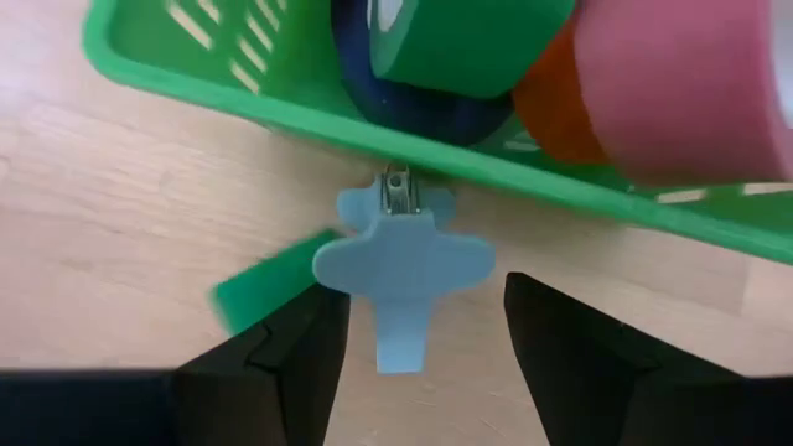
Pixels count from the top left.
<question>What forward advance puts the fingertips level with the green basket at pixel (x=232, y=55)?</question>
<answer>1.7 cm.</answer>
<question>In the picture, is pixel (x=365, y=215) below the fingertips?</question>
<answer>No.</answer>
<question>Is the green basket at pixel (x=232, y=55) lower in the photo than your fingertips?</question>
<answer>No.</answer>
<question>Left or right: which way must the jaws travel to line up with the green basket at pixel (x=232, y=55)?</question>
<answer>Left.</answer>
